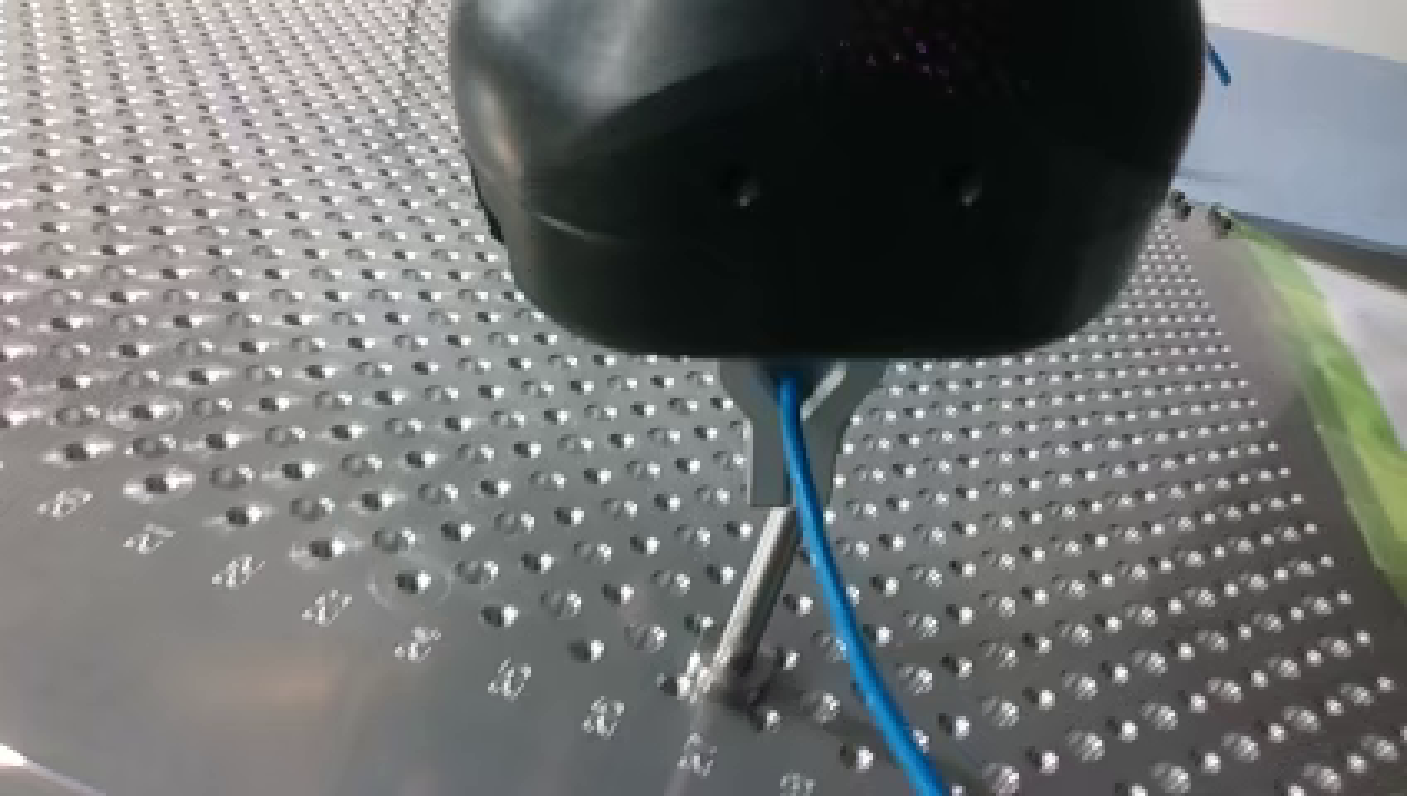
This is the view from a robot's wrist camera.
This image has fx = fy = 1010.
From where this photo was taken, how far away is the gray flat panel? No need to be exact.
9 in
